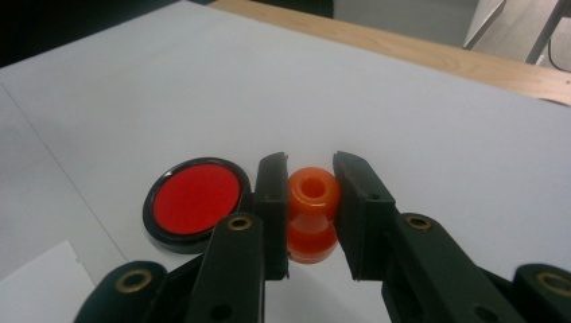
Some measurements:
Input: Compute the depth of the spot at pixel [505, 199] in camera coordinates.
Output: 0.176 metres
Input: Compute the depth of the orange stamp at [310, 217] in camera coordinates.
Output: 0.090 metres
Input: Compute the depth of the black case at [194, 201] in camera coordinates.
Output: 0.184 metres
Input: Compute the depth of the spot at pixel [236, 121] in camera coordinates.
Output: 0.256 metres
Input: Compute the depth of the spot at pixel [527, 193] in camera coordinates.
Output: 0.178 metres
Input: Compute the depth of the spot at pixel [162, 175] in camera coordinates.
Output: 0.200 metres
